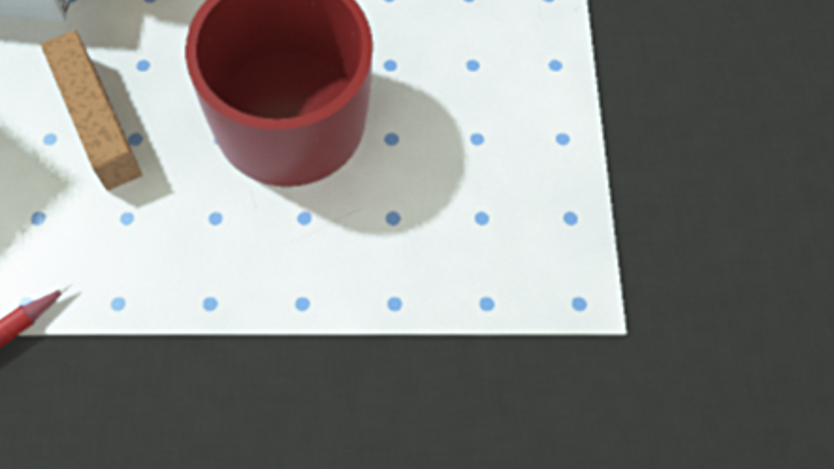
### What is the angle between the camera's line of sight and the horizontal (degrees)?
69°

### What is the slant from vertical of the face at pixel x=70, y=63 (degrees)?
90°

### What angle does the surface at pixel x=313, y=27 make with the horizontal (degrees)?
88°

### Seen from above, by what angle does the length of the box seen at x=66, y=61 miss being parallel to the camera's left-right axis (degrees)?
62°

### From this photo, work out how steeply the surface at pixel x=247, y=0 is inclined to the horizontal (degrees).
89°

